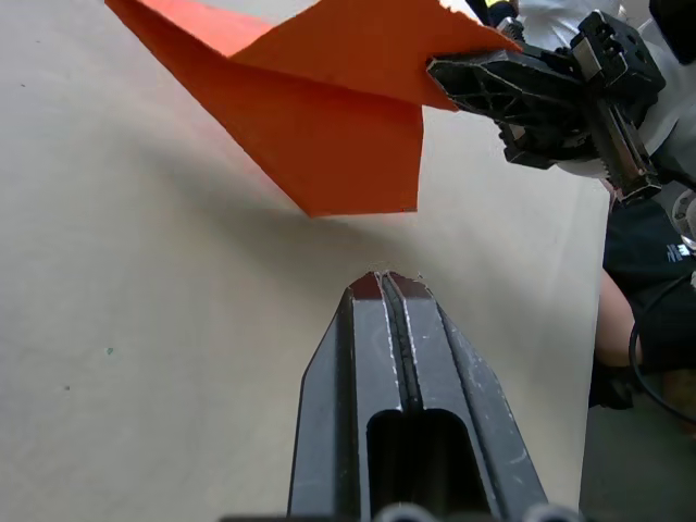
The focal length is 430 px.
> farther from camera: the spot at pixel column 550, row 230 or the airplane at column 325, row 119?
spot at pixel column 550, row 230
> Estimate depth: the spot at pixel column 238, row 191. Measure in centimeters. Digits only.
16.1
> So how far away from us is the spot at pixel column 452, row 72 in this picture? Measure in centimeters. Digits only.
16.4
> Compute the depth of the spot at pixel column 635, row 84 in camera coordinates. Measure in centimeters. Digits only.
16.7
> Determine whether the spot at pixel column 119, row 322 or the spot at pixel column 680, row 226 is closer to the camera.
spot at pixel column 119, row 322
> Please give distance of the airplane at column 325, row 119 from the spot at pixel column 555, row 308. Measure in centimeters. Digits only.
22.2
